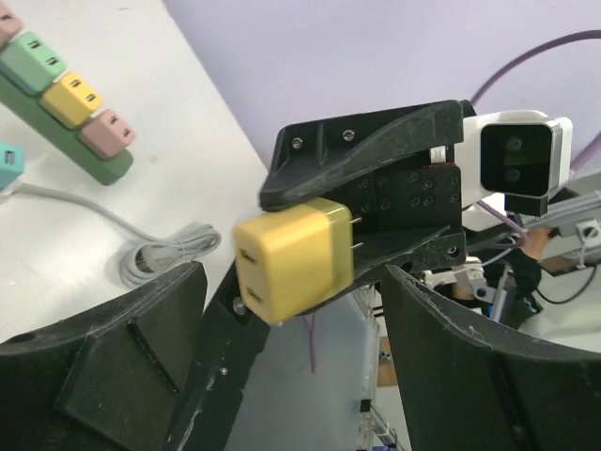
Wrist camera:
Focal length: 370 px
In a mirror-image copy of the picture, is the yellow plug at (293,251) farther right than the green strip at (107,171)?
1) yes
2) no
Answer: 2)
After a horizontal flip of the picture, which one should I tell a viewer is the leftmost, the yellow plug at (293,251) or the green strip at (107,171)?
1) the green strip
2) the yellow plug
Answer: 2)
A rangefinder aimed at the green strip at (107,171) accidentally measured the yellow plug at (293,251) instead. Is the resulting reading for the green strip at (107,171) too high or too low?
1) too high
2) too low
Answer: 2)
